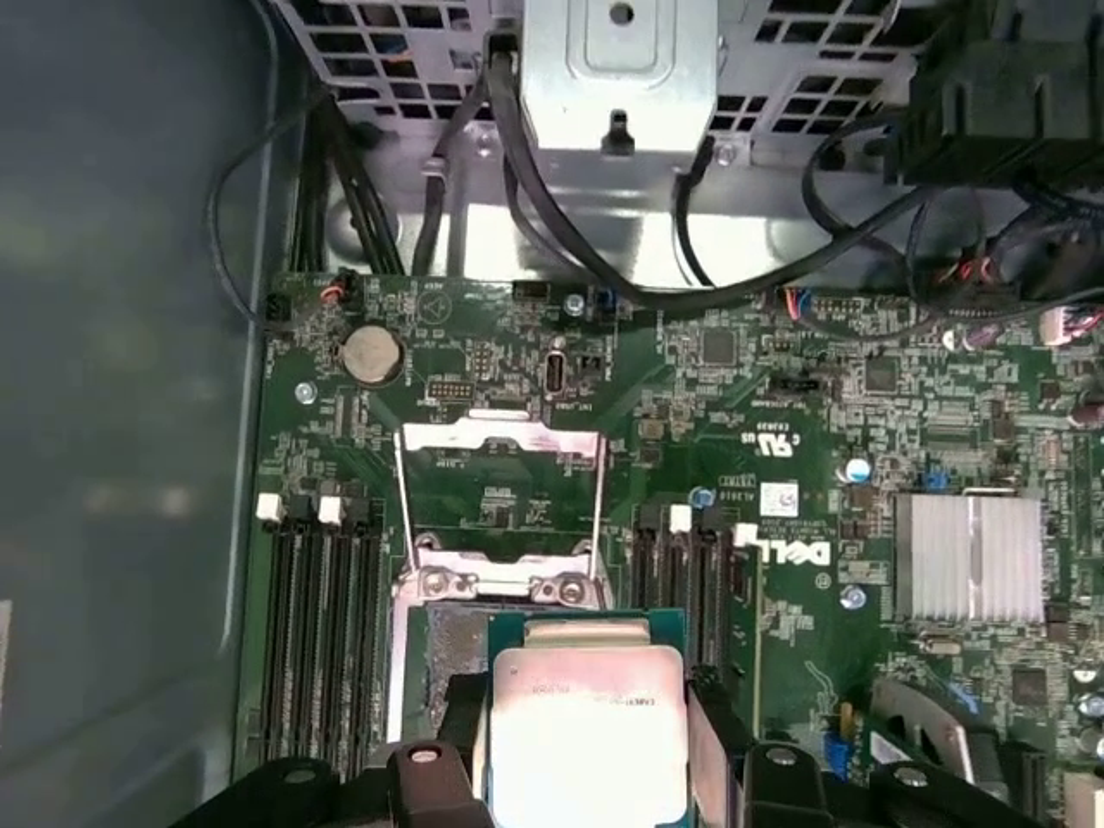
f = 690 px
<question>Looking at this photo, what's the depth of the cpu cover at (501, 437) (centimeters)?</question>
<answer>roughly 24.1 centimeters</answer>
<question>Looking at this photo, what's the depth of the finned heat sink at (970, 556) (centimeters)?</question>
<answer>roughly 22.6 centimeters</answer>
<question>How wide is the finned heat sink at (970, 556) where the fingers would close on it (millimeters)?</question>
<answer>roughly 47 millimeters</answer>
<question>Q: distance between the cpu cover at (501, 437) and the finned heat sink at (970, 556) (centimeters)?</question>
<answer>roughly 16.3 centimeters</answer>
